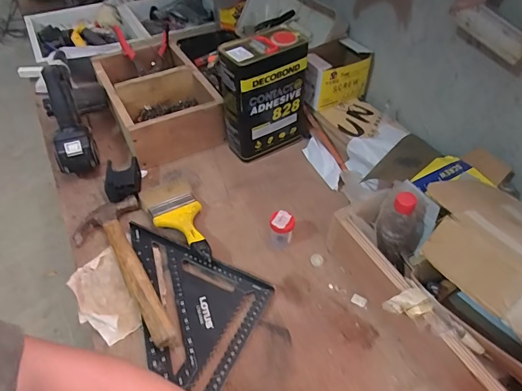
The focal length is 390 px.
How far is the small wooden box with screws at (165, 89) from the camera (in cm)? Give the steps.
Edges: (120, 53), (158, 166)
Physical size parallel to the image plane ≈ 29.0 cm
Size in the image = √((158 - 120)² + (166 - 53)²) = 119 px
Depth = focal length × physical size / size in the image = 390 × 29.0 / 119 = 95.0 cm
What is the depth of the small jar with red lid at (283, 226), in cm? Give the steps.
Edges: (282, 209), (282, 247)
Physical size parallel to the image plane ≈ 6.9 cm
Size in the image = 247 - 209 = 38 px
Depth = focal length × physical size / size in the image = 390 × 6.9 / 38 = 70.8 cm
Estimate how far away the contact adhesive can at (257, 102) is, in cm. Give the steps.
Edges: (259, 33), (259, 156)
Physical size parallel to the image plane ≈ 26.9 cm
Size in the image = 156 - 33 = 123 px
Depth = focal length × physical size / size in the image = 390 × 26.9 / 123 = 85.3 cm
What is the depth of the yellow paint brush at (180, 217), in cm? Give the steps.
Edges: (165, 183), (209, 258)
Physical size parallel to the image plane ≈ 16.4 cm
Size in the image = √((209 - 165)² + (258 - 183)²) = 87 px
Depth = focal length × physical size / size in the image = 390 × 16.4 / 87 = 73.5 cm
